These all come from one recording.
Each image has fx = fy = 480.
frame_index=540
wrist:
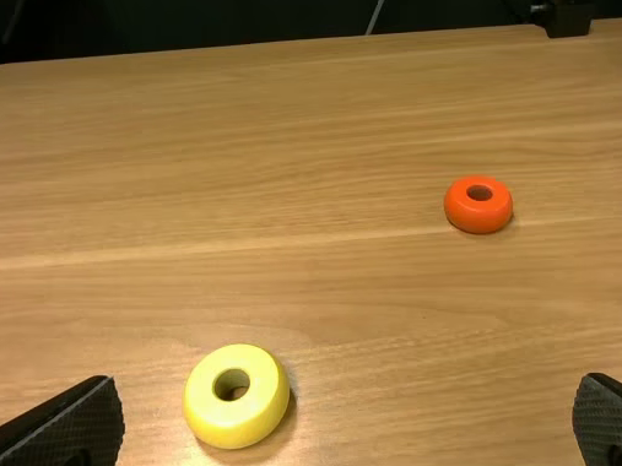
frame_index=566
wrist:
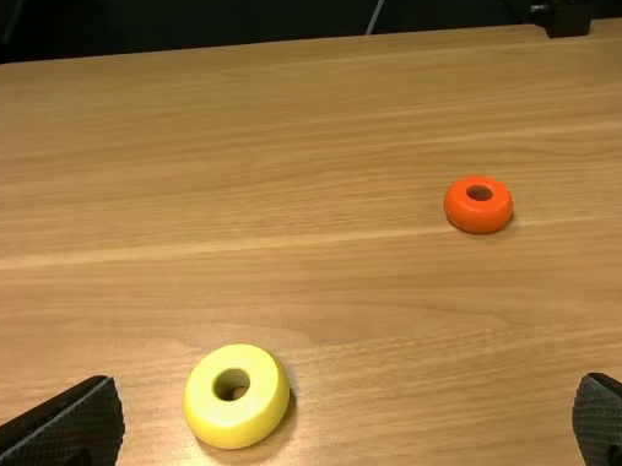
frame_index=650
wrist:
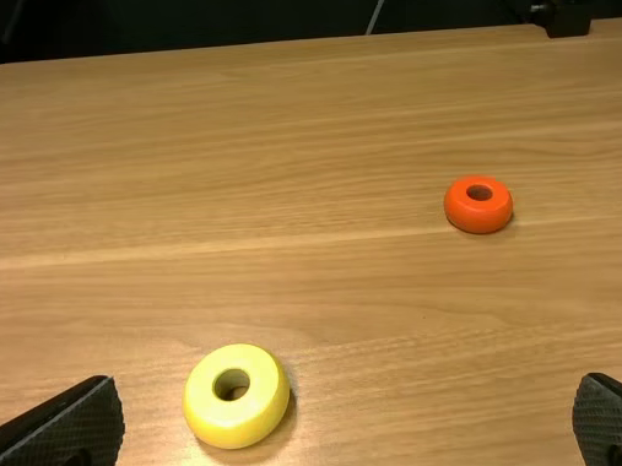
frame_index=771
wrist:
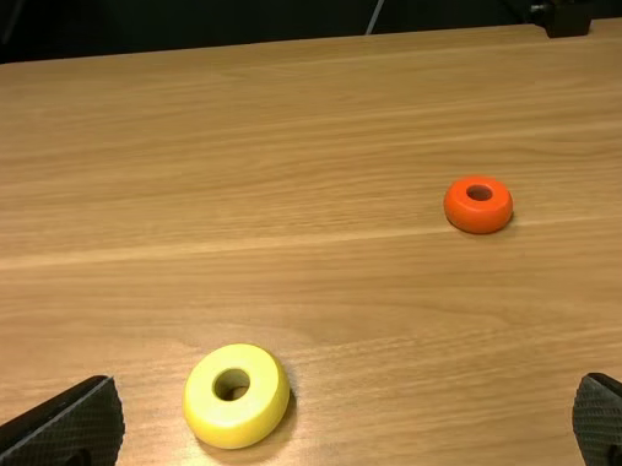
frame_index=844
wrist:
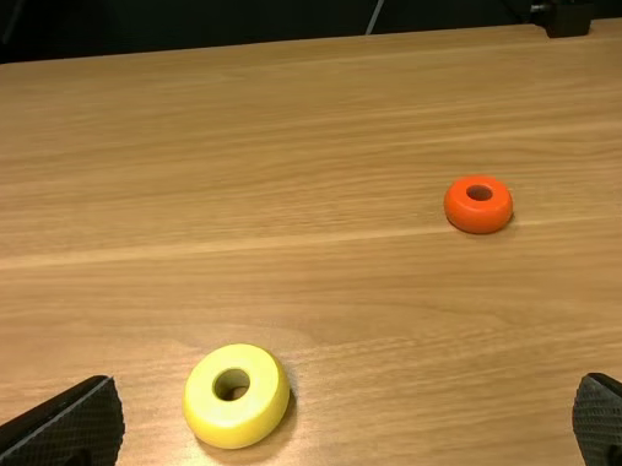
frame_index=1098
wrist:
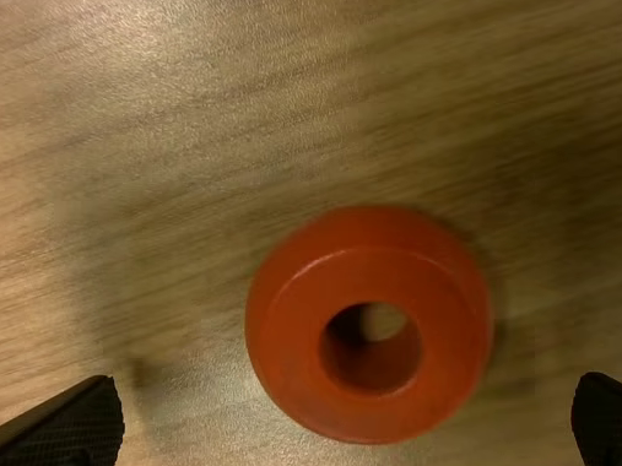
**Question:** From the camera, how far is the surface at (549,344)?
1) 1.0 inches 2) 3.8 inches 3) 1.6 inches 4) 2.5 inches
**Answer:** 2

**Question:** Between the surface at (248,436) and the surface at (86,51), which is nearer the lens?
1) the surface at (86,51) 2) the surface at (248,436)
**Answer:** 1

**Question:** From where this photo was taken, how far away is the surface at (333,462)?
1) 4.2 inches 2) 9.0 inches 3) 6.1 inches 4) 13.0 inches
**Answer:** 1

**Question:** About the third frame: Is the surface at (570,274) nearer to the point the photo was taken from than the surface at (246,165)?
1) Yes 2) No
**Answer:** 1

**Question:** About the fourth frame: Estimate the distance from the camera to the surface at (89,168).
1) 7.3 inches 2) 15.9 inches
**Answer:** 2

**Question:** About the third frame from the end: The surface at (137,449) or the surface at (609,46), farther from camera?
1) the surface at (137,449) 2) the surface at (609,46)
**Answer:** 2

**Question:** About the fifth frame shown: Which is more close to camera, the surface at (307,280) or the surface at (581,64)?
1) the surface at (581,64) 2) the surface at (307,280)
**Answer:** 2

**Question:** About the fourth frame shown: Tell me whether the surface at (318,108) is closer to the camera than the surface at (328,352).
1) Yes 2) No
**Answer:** 2

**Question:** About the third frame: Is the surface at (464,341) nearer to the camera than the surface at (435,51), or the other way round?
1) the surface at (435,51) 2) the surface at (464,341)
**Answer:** 2

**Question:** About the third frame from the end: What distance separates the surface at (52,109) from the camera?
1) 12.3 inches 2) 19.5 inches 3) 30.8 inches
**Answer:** 2

